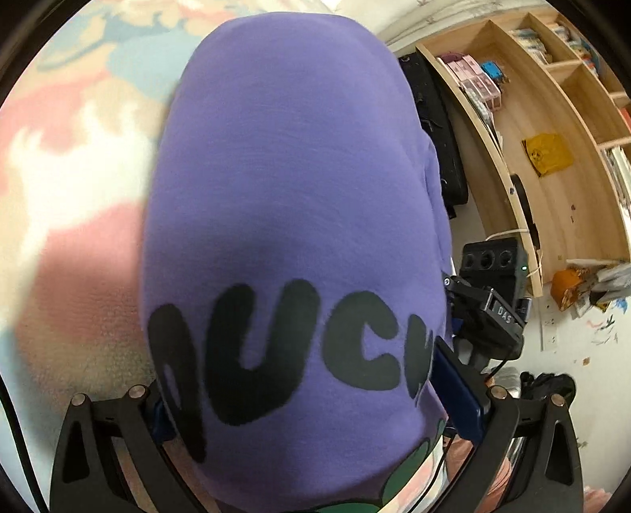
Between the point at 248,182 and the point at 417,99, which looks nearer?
the point at 248,182

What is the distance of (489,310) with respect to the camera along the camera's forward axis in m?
0.122

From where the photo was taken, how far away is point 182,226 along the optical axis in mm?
65

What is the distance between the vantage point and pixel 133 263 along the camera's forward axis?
78 mm

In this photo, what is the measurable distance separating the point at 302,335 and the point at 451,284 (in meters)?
0.115

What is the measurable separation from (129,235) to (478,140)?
1175 millimetres

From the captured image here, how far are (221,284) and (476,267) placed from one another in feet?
0.872

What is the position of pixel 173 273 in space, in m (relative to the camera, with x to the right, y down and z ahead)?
(-0.041, 0.004, 0.062)

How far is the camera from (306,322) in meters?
0.064

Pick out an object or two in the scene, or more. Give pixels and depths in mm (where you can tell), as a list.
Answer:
- wooden bookshelf (556, 117)
- black case (437, 129): 792 mm
- purple sweatshirt (292, 189): 70 mm

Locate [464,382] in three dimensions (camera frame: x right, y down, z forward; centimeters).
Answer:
(5.5, 4.6, 7.0)

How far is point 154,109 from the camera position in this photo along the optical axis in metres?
0.097

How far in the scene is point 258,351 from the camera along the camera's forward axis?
0.059 metres

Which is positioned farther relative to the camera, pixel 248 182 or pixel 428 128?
pixel 428 128

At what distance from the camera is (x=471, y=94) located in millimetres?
664

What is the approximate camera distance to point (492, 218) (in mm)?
861

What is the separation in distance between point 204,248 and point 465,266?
0.914 ft
